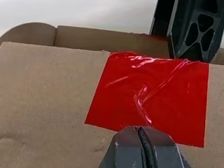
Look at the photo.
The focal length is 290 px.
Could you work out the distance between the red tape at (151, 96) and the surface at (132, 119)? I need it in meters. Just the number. 0.013
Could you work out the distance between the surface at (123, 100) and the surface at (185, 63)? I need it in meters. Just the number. 0.031
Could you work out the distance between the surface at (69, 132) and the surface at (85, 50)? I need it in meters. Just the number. 0.041
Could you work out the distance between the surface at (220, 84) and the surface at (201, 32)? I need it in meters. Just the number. 0.033
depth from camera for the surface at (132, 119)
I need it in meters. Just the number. 0.109
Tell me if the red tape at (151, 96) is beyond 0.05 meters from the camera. yes
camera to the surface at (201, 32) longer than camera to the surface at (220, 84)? yes
